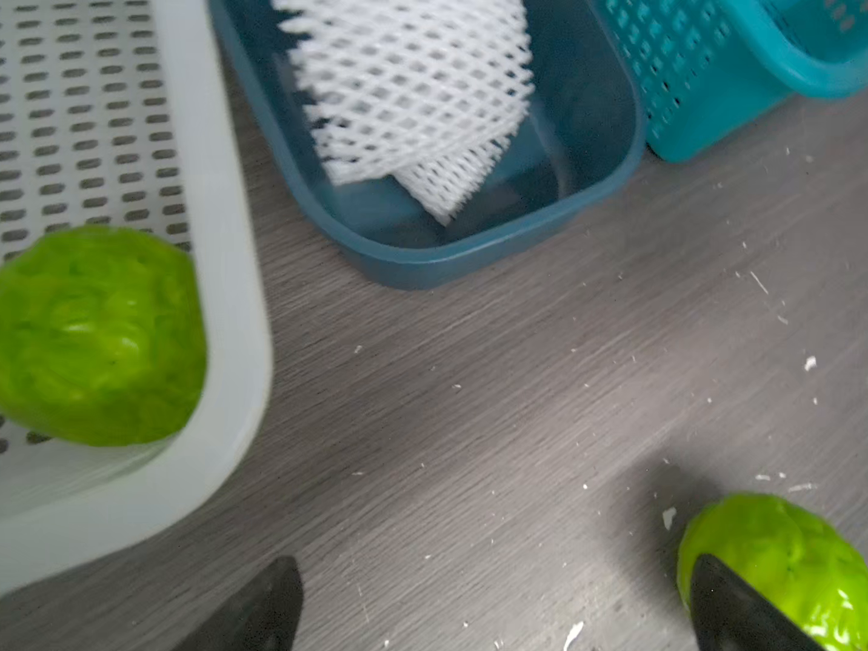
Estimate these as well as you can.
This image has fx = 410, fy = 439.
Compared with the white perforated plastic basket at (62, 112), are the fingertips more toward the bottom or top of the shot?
bottom

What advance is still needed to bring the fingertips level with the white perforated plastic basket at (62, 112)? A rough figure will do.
16 centimetres

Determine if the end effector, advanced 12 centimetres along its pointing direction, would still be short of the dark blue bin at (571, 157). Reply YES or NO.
YES

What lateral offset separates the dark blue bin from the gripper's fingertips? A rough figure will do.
right: 5 centimetres

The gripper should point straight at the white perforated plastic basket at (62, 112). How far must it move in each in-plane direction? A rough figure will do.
left: 21 centimetres; up: 10 centimetres

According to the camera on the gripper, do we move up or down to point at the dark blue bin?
up

